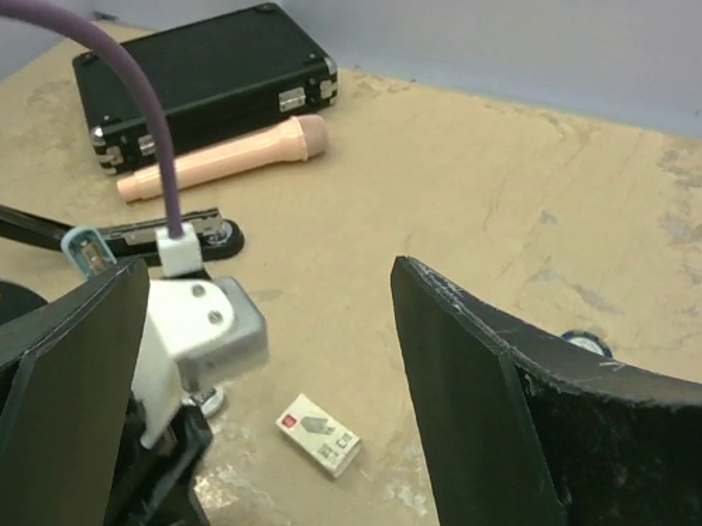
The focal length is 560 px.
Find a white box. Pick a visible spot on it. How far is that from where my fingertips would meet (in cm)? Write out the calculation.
Where the fingertips would meet: at (266, 269), depth ≈ 14.9 cm
White box: at (306, 423), depth ≈ 39.2 cm
Ahead = object depth - fingertip depth = 39.2 - 14.9 = 24.3 cm
Right of the fingertips ≈ 2.6 cm
Down from the fingertips ≈ 13.8 cm
Straight-line distance = √(ahead² + right² + down²) = √(24.3² + 2.6² + 13.8²) = 28.1 cm
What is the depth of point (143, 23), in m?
0.95
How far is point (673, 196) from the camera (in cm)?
52.9
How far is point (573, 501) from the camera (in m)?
0.06
